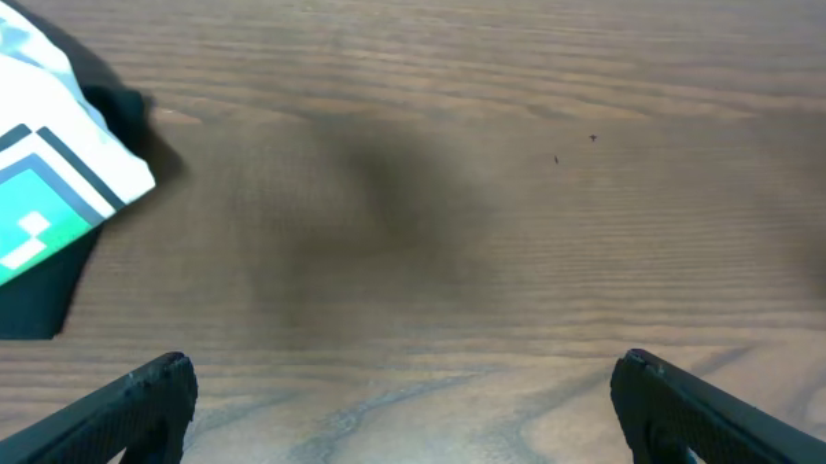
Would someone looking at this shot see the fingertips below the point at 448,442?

No.

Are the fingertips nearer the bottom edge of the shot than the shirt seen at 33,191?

Yes.

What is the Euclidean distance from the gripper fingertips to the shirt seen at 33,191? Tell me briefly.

Approximately 21.3 cm.

